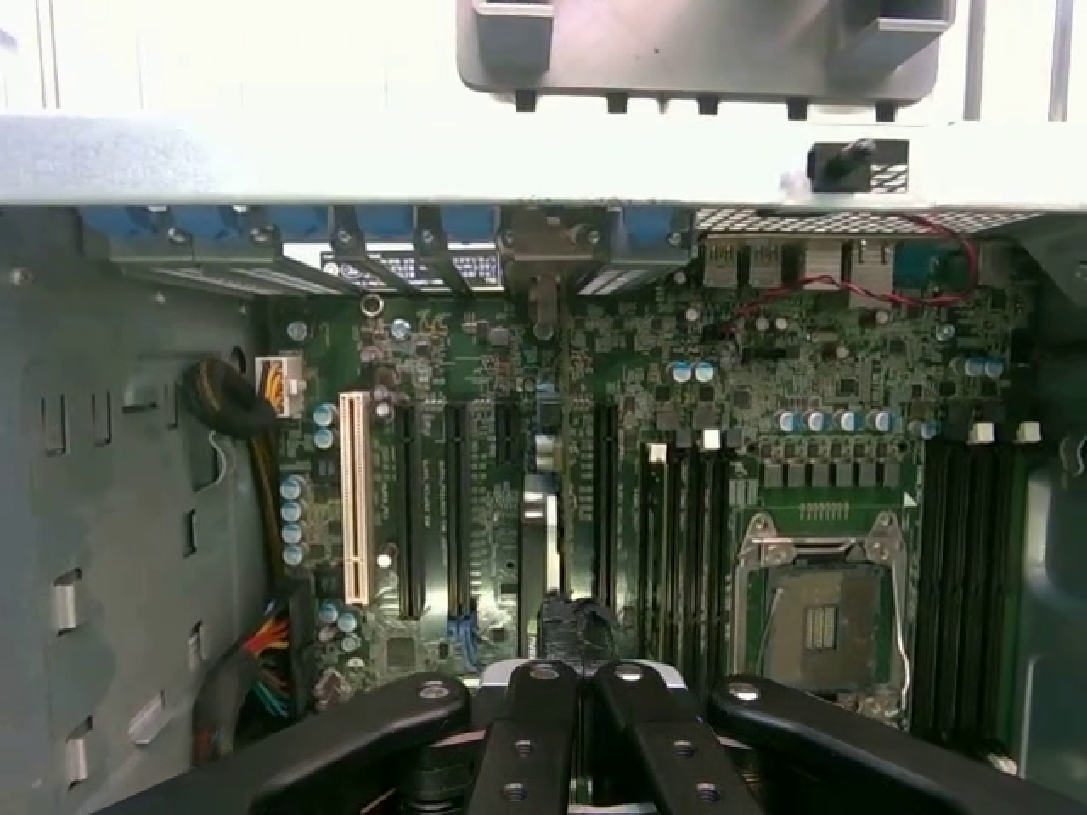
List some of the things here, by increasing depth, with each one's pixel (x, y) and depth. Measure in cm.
- gray plastic part: [126, 573]; 18.3 cm
- black cable bundle: [213, 391]; 21.1 cm
- black cable bundle: [223, 693]; 22.0 cm
- red wire: [265, 637]; 24.5 cm
- gray plastic part: [885, 51]; 26.6 cm
- green motherboard: [748, 493]; 28.5 cm

